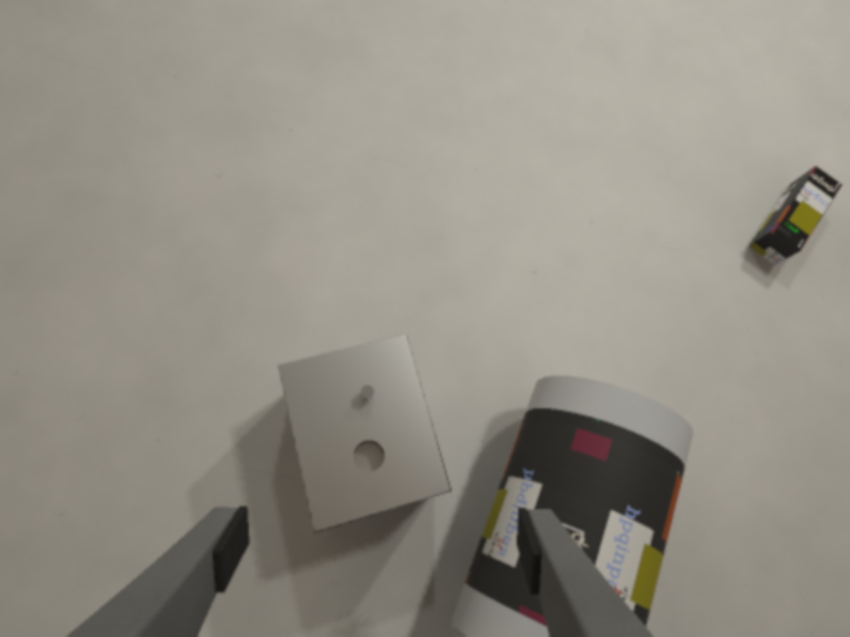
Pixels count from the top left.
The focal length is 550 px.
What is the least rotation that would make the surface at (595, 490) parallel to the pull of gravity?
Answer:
around 75 deg
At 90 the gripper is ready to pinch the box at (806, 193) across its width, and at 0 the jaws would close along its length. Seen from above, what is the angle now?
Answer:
around 51 deg
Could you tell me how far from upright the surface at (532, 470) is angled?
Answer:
around 31 deg
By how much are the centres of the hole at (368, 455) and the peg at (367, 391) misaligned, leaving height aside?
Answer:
around 0.9 in
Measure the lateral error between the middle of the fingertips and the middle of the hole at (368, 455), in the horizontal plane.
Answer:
around 0.9 in
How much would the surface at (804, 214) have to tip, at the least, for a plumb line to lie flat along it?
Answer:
around 90 deg
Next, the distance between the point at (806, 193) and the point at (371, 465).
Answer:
around 11.2 in
